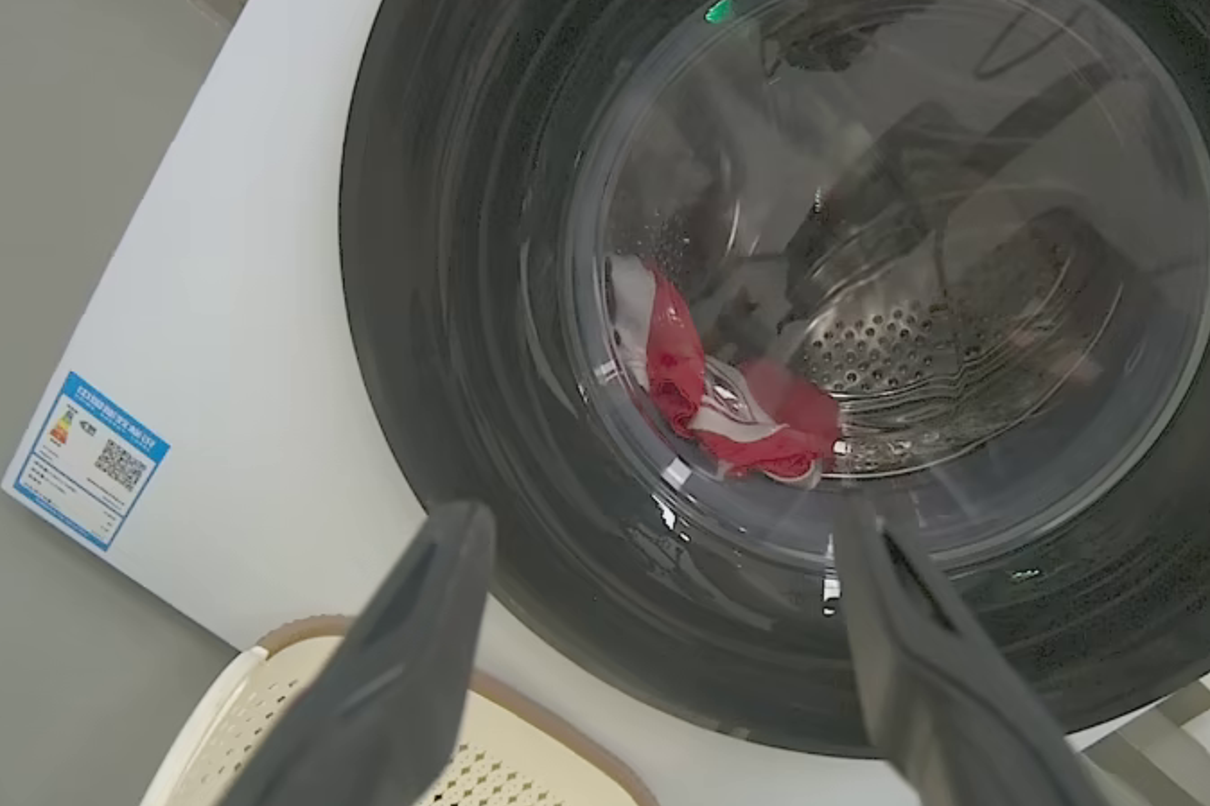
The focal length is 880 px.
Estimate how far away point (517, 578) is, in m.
0.41
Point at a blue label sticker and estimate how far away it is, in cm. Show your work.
Location: (94, 455)
Edges: (39, 430), (140, 495)
Span in the image = √((140 - 39)² + (495 - 430)²) = 120 px
True span ≈ 6.0 cm
Depth = focal length · true span / span in the image = 880 · 6.0 / 120 = 44.0 cm
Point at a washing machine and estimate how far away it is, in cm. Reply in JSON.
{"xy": [997, 131], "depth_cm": 37.2}
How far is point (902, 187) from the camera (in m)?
0.40
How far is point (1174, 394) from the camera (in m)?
0.37
